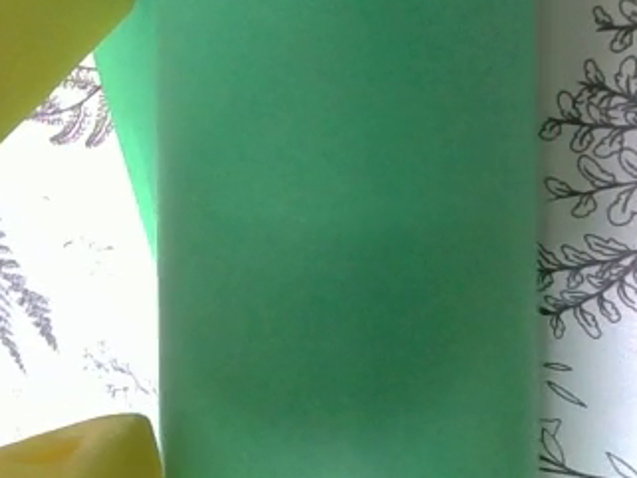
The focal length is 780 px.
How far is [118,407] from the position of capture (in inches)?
7.00

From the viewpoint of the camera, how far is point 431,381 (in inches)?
3.18

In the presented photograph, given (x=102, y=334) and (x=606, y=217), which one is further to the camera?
(x=102, y=334)

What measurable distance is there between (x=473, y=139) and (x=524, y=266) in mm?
18

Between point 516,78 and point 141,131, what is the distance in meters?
0.068

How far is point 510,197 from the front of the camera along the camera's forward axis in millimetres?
80

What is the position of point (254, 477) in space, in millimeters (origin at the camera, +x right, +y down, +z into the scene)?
(-6, 25, 87)

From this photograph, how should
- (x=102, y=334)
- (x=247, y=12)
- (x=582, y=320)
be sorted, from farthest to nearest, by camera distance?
(x=102, y=334), (x=582, y=320), (x=247, y=12)

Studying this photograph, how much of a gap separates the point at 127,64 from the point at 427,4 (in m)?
0.064

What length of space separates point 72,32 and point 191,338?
4.2cm

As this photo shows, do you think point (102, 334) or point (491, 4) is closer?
point (491, 4)

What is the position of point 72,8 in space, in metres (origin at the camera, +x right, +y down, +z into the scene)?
(-0.031, -0.029, 0.098)

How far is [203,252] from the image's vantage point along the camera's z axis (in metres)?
0.083

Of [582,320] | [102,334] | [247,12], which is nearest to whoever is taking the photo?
[247,12]

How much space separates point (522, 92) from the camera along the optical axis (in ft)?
0.256

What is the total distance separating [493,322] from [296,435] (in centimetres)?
2.3

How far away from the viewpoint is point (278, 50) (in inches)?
2.80

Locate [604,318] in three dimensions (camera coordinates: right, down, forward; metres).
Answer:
(0.036, 0.010, 0.096)

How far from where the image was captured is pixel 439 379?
81mm

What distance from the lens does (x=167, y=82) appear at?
0.272 ft

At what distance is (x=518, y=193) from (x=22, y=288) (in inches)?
5.04

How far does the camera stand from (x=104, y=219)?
0.147 meters
